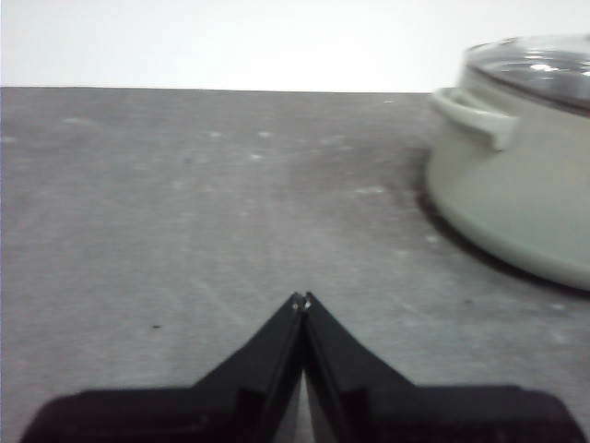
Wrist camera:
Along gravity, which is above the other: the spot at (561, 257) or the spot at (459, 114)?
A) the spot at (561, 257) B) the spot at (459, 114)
B) the spot at (459, 114)
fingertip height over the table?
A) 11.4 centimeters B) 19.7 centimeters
A) 11.4 centimeters
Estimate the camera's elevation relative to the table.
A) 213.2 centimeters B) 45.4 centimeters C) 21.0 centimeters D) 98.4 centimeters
C) 21.0 centimeters
